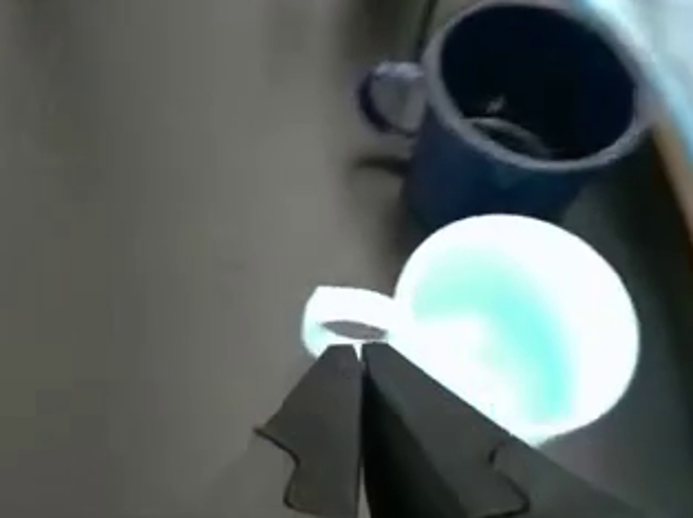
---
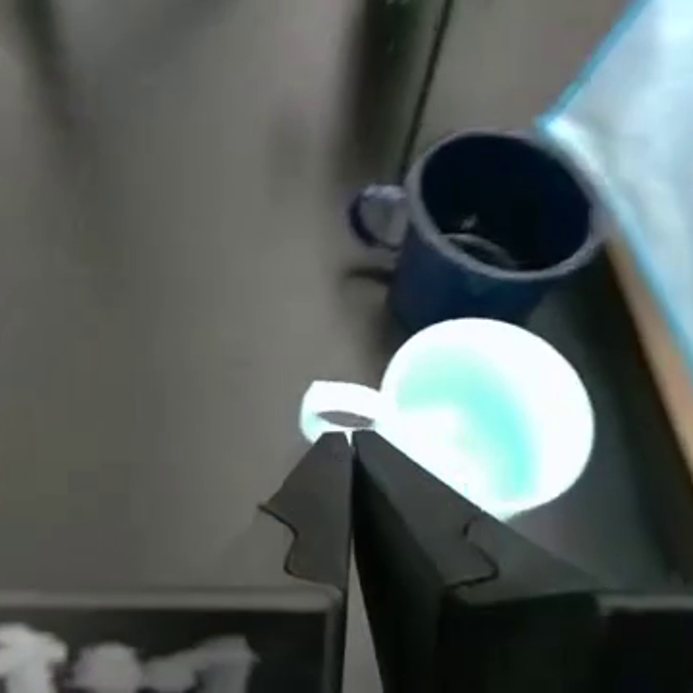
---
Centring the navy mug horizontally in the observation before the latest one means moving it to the left.
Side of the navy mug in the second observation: right.
